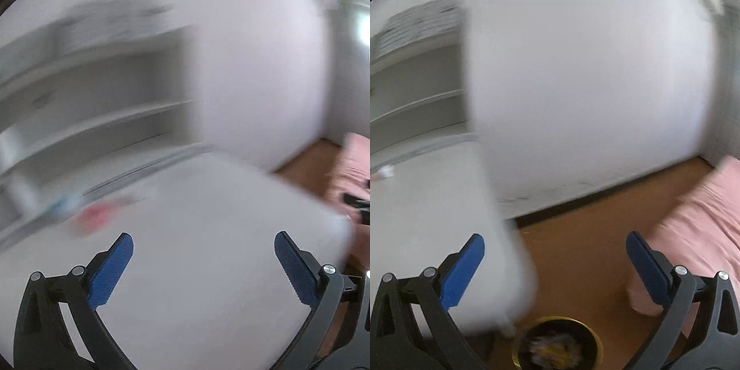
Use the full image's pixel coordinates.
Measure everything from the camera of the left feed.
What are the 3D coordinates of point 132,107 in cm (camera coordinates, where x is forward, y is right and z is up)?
(46.1, -15.8, 22.5)

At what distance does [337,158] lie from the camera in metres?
1.69

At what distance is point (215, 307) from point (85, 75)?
549 millimetres

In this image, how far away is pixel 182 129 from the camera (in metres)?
0.49

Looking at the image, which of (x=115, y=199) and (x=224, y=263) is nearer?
(x=224, y=263)

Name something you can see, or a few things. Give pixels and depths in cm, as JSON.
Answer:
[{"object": "blurred pink scrap", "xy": [94, 217], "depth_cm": 28.6}]

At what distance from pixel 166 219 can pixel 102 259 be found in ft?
0.66

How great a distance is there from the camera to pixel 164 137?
1.872 ft

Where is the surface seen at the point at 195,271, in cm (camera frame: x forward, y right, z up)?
(19.8, 1.1, -10.8)

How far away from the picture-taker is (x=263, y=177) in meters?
0.34

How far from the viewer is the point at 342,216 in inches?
8.99

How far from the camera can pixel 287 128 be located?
1.21 meters

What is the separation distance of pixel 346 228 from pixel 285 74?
3.812 ft

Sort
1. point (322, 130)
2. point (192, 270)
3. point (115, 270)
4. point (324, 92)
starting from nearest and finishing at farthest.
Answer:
point (115, 270), point (192, 270), point (324, 92), point (322, 130)

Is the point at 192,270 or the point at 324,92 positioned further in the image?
the point at 324,92

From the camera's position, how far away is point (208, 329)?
0.452ft

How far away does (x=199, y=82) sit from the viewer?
600 mm

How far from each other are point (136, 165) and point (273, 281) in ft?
1.27
